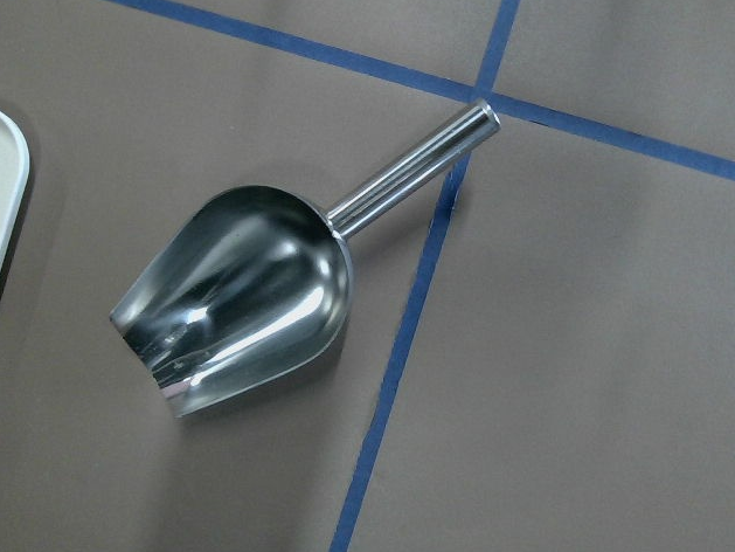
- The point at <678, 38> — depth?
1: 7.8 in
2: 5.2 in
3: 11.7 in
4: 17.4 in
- 3
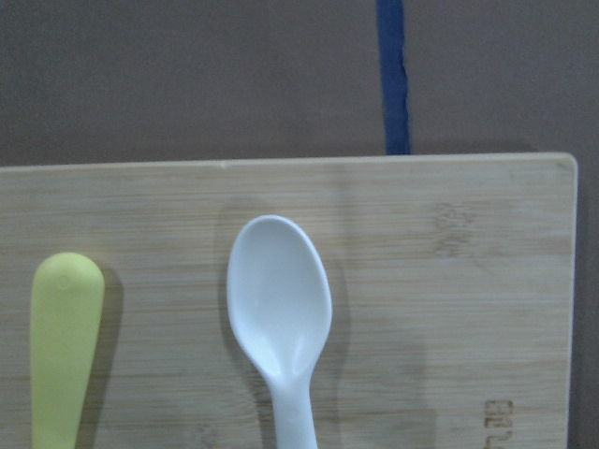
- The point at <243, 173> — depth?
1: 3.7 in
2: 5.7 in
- 2
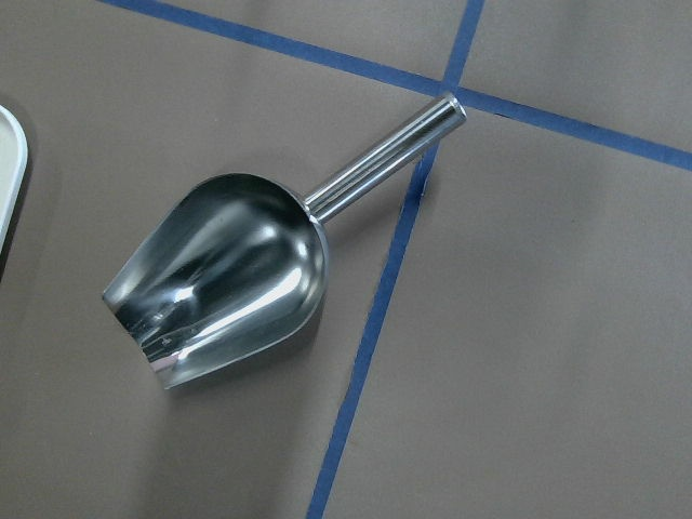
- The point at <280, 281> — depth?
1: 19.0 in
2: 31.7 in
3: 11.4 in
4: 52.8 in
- 3
